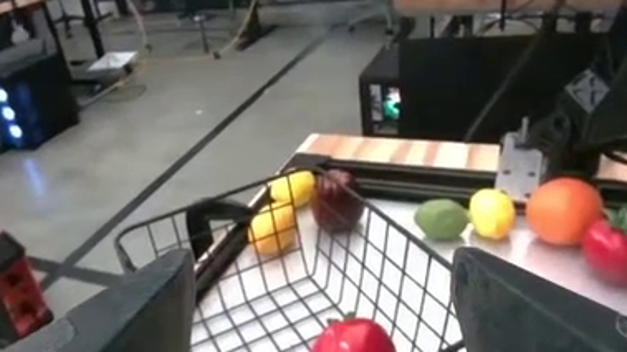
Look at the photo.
**If the red pepper at (x=626, y=245) is tapped gently on its left side as the camera sees it, so it shifts a bit, are the round green pebbled fruit at (x=442, y=218) and the red pepper at (x=626, y=245) further apart or closer together afterwards?**
Further apart.

**Splitting the picture with one vertical line so the round green pebbled fruit at (x=442, y=218) and the red pepper at (x=626, y=245) land on different sides, which side gets the round green pebbled fruit at (x=442, y=218): left or right?**
Left.

**If this photo were rotated 180 degrees, would the round yellow fruit at (x=490, y=209) end up right of centre?**
No.

